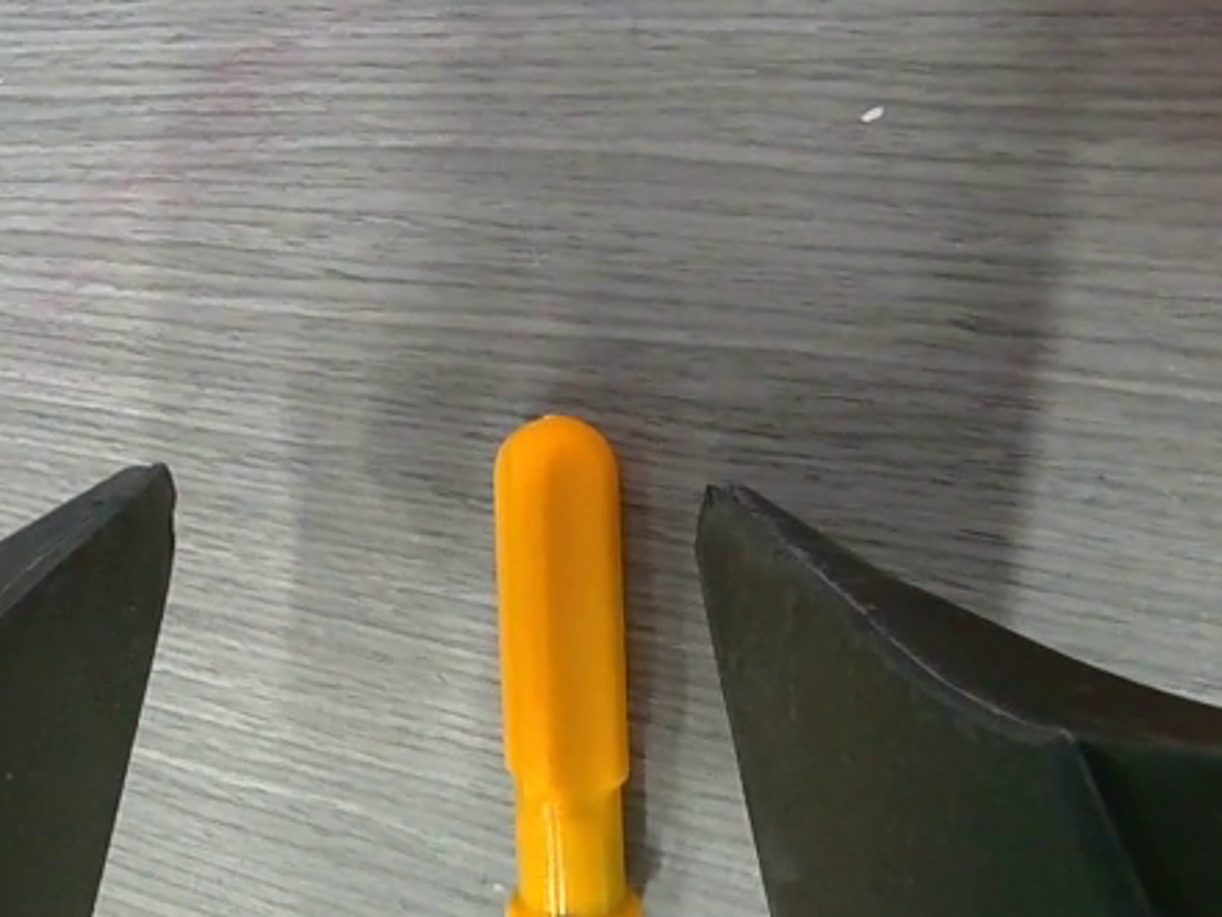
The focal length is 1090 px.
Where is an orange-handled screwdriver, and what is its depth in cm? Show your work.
Pixel: (555, 483)
Edges: (504, 728), (623, 724)
Size in the image = √((623 - 504)² + (728 - 724)²) = 119 px
True size ≈ 1.7 cm
Distance from the camera = focal length · true size / size in the image = 1090 · 1.7 / 119 = 15.6 cm
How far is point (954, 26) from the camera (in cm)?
13.7
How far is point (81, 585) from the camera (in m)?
0.113
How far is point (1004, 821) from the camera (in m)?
0.066
